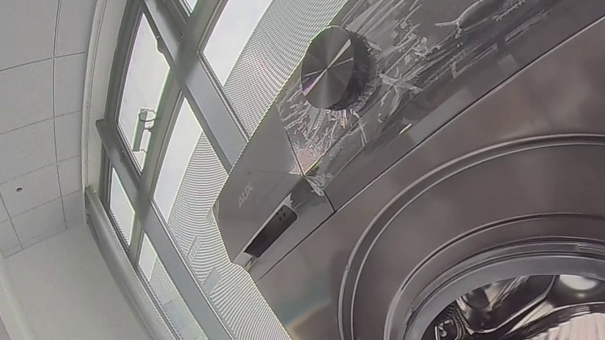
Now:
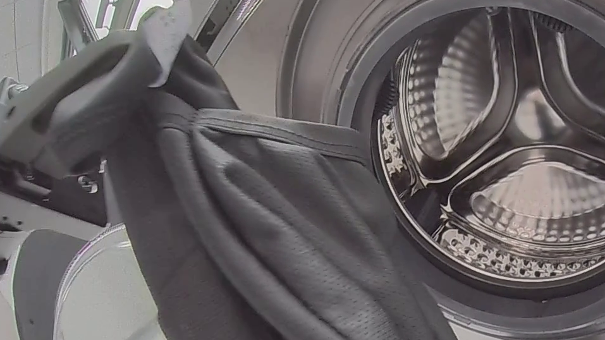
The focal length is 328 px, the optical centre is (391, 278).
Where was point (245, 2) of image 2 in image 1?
[299, 226]
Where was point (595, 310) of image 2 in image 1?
out of view
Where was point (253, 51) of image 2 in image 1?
[310, 272]
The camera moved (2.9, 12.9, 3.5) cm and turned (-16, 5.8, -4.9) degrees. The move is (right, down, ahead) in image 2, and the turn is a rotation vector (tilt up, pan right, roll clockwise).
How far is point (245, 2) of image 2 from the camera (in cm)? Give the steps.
Match in image 1: (299, 226)
Lens distortion: too large to triangulate
Depth by eye ≈ 24.9 cm
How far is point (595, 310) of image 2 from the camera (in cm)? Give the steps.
Match in image 1: out of view, so can't triangulate
Depth by eye ≈ 27.5 cm
